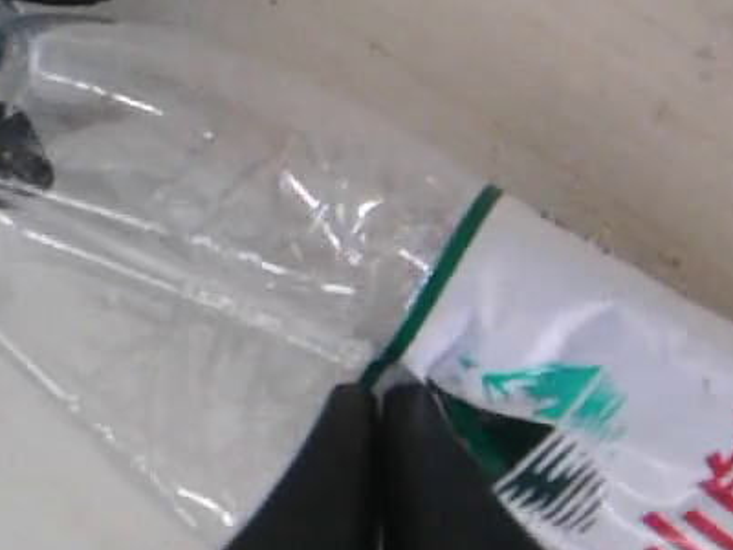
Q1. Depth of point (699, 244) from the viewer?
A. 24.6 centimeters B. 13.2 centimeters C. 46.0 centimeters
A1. B.

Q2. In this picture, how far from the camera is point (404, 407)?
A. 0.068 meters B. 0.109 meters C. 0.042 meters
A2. B.

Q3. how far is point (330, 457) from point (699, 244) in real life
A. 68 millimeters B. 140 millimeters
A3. A.

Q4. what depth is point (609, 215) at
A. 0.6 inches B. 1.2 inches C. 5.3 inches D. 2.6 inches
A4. C.

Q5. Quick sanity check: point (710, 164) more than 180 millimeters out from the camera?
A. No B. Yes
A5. A.

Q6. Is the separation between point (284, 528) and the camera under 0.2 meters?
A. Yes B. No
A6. A.

